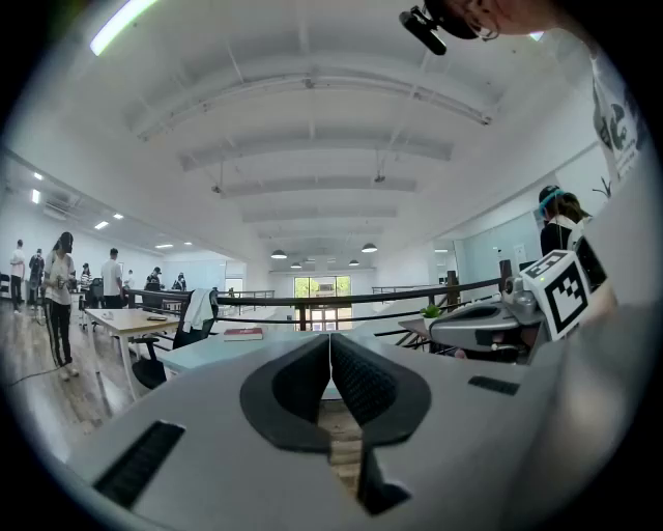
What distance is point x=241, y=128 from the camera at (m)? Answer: Approximately 2.041 m.
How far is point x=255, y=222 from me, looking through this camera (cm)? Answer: 529.0 cm.
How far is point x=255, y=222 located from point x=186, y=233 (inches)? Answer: My estimate is 103.5 in.
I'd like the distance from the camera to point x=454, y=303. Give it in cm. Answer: Roughly 302.8 cm from the viewpoint.
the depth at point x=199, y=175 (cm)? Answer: Point x=199, y=175 sits about 275.1 cm away.
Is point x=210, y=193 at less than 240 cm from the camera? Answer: Nope.
